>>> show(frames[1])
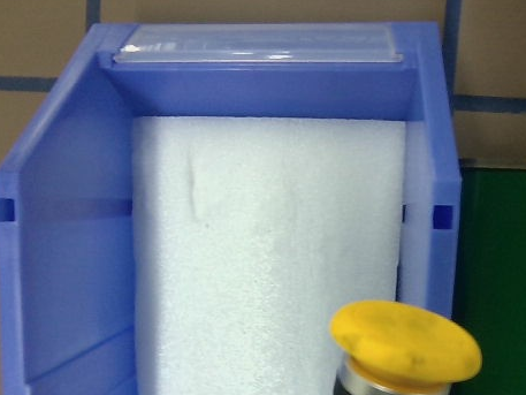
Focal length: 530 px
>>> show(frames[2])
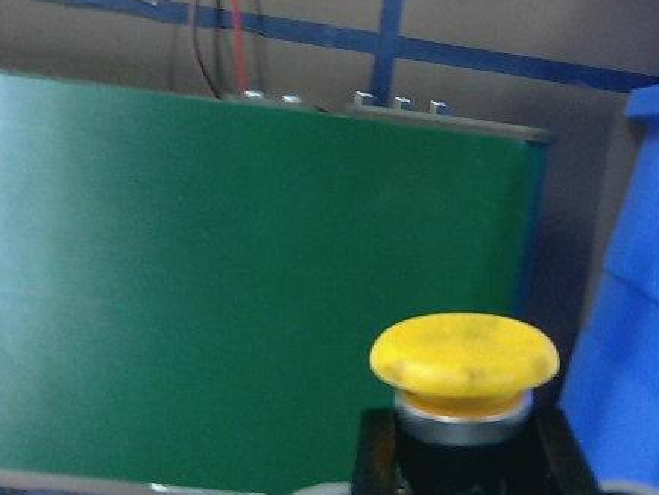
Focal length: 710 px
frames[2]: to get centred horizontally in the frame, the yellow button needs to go left.
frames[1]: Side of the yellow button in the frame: right.
